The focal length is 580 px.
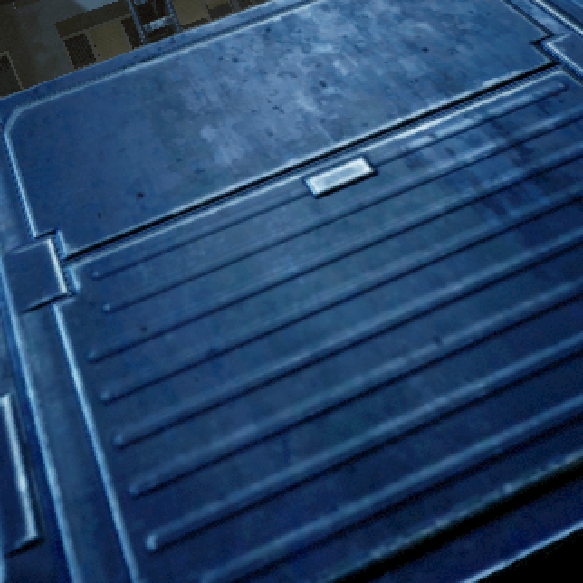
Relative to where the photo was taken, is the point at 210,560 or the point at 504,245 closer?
the point at 210,560

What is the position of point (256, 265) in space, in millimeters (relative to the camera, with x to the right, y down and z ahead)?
(-51, -37, 778)

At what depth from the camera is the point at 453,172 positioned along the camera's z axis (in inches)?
33.8

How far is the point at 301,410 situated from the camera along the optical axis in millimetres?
687

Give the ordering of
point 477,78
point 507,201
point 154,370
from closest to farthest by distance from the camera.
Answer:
point 154,370, point 507,201, point 477,78

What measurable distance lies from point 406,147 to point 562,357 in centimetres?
35

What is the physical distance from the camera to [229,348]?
721 millimetres

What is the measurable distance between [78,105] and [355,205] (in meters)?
0.50

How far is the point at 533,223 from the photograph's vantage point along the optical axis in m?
0.82

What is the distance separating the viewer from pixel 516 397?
704 mm

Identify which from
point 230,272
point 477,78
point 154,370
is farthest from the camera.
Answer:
point 477,78

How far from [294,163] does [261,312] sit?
251 mm

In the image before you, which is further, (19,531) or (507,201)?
(507,201)

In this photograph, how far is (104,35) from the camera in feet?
40.6

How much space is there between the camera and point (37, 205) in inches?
32.4

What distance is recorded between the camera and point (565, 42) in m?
0.99

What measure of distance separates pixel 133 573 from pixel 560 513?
1.40ft

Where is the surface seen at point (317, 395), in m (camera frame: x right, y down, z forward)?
(0.02, 0.12, 0.70)

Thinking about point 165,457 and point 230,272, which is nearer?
point 165,457

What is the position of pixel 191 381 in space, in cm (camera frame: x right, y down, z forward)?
(-12, 11, 70)

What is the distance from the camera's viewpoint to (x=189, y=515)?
0.63 meters

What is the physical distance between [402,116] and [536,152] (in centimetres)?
19

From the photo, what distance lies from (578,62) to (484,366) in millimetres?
558
